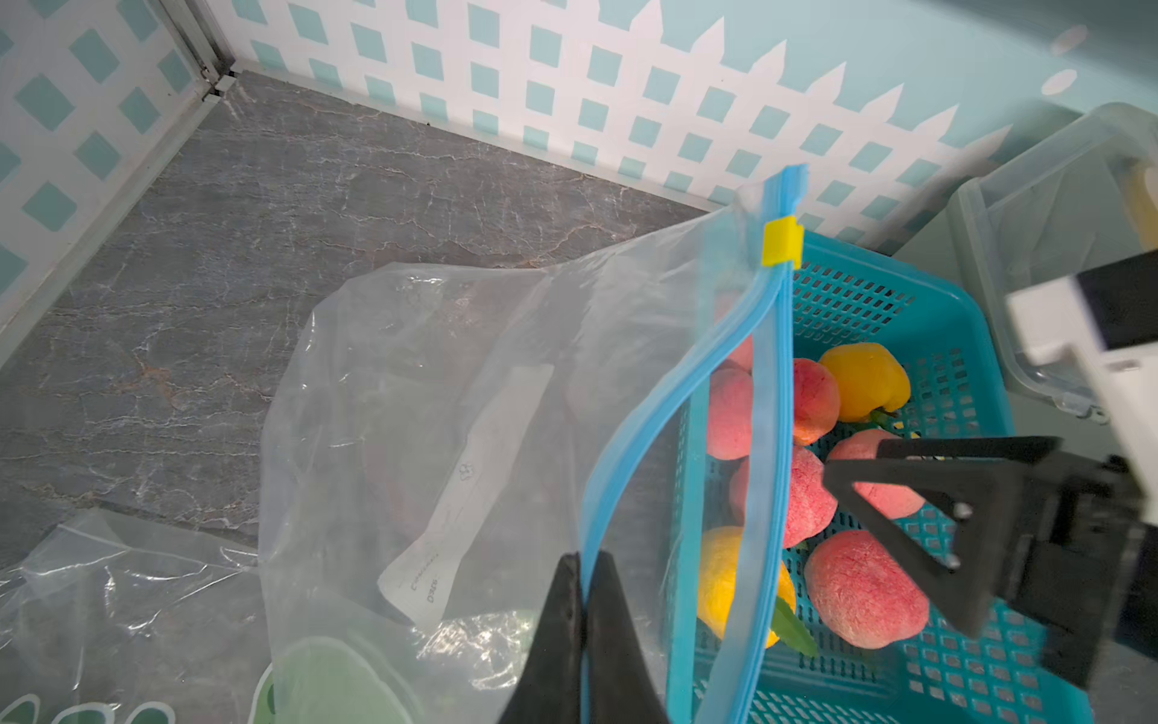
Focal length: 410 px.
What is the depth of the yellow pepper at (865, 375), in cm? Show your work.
True span ≈ 5.8 cm
Edge pixels: (855, 343), (876, 408)
Apparent span = √((876 - 855)² + (408 - 343)²) = 68 px
Depth = focal length × true span / apparent span = 410 × 5.8 / 68 = 35.0 cm
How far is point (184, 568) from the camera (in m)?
0.262
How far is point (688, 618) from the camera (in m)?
0.222
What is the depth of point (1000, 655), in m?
0.280
